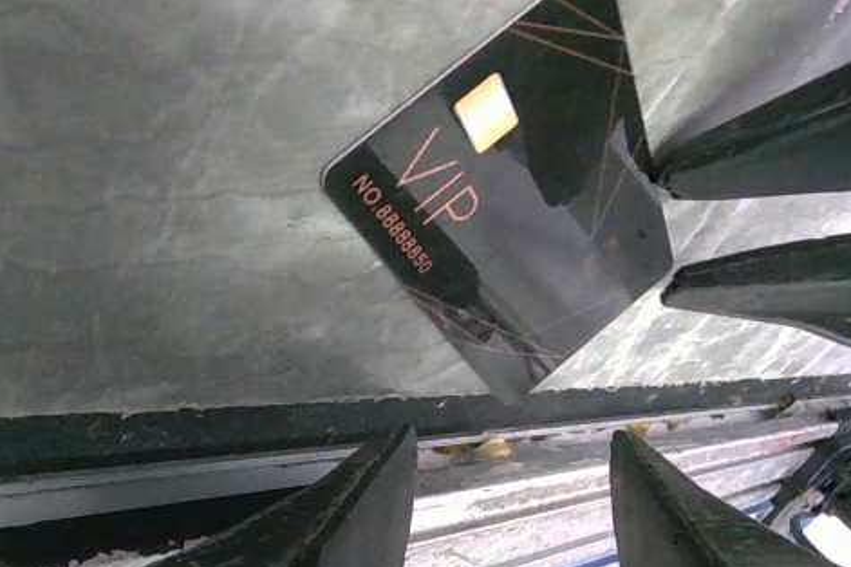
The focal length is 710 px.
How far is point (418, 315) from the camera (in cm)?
13.3
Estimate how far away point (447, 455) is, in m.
0.187
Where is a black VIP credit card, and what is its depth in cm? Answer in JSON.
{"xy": [501, 183], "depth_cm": 12.2}
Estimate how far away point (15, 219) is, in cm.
8.1
